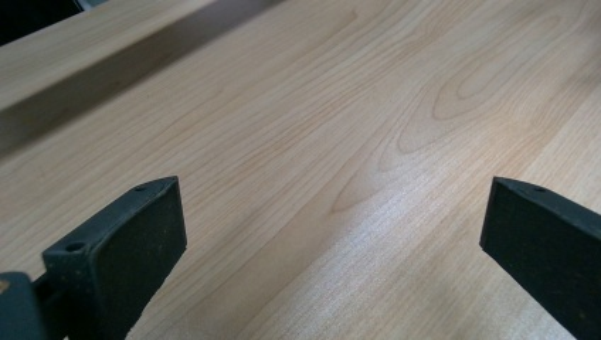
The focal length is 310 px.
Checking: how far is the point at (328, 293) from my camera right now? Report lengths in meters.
That's 0.178 meters.
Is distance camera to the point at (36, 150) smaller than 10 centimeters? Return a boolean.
False
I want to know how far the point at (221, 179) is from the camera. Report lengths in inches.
Somewhere near 9.8 inches.
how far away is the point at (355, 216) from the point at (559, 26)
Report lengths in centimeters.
About 28.1 centimeters.
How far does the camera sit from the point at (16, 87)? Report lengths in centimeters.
The depth is 41.1 centimeters.
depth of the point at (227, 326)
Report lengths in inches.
Roughly 7.0 inches from the viewpoint.
